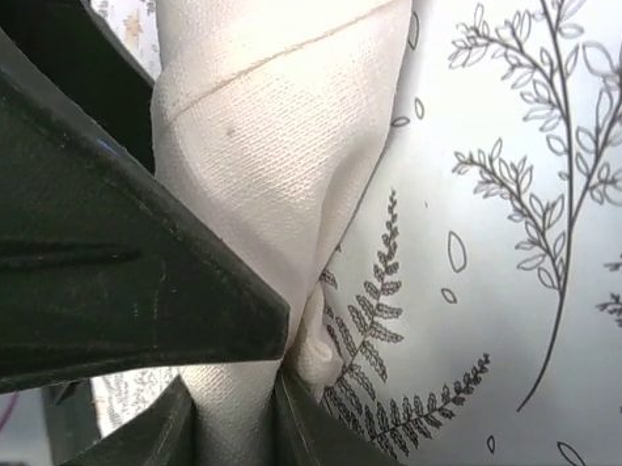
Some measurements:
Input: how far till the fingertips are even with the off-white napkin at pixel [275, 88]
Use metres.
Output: 0.021 m
